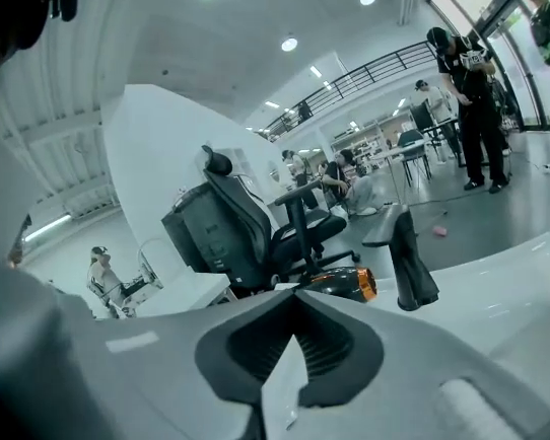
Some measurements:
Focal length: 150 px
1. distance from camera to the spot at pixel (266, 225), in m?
0.902
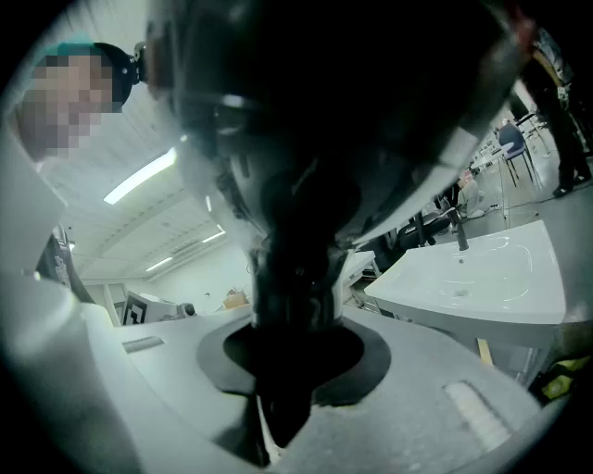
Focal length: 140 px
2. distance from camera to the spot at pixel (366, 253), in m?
1.108
